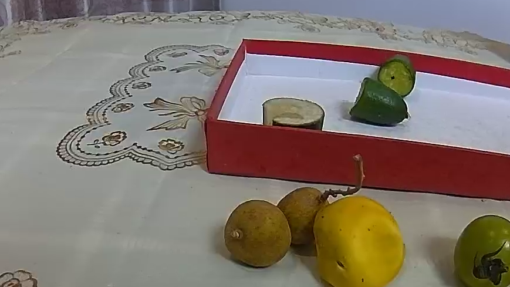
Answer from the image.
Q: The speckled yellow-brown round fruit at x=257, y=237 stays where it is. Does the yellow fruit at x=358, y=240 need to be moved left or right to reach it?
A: left
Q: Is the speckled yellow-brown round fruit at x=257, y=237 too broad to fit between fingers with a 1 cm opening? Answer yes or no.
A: Yes
